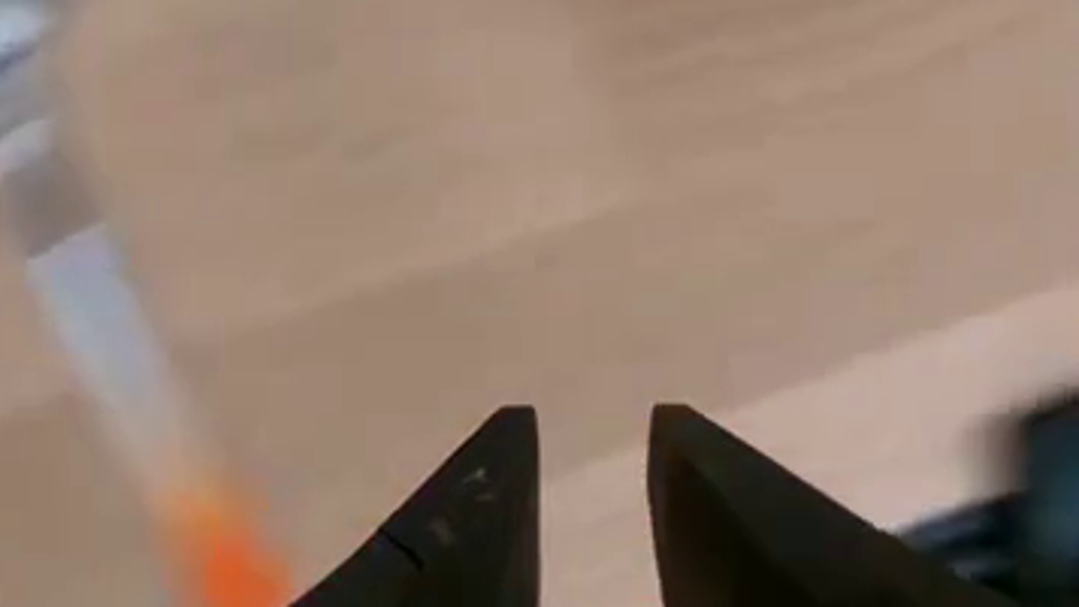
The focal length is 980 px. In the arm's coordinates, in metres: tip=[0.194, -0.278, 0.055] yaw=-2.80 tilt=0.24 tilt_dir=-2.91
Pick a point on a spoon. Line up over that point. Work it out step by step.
Spoon: pixel (4, 131)
Spot straight below the gripper: (454, 249)
Error right in the picture: about -0.071 m
Error up in the picture: about 0.026 m
Picture right, in the arm's axes = (cos(yaw), sin(yaw)) = (cos(-2.80), sin(-2.80)) = (-0.942, -0.335)
Picture up, in the arm's axes = (-sin(yaw), cos(yaw)) = (0.335, -0.942)
Move = error right * picture right + error up * picture up = -0.071 * (-0.942, -0.335) + 0.026 * (0.335, -0.942) = (0.076, -0.001) m
Goal = tip + move = (0.194, -0.278) + (0.076, -0.001) = (0.270, -0.279) m
Length of the move = sqrt(0.076^2 + (-0.001)^2) = 0.076 m
Lined up already (within 0.02 m)? 0.076 >= 0.02, so no
